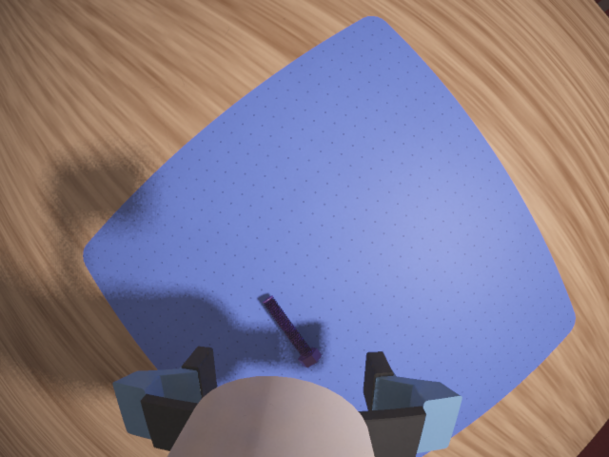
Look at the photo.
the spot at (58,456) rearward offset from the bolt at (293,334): 0.030m
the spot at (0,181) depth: 0.195m
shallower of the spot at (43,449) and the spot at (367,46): the spot at (367,46)
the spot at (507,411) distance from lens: 0.183m
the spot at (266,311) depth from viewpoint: 0.186m
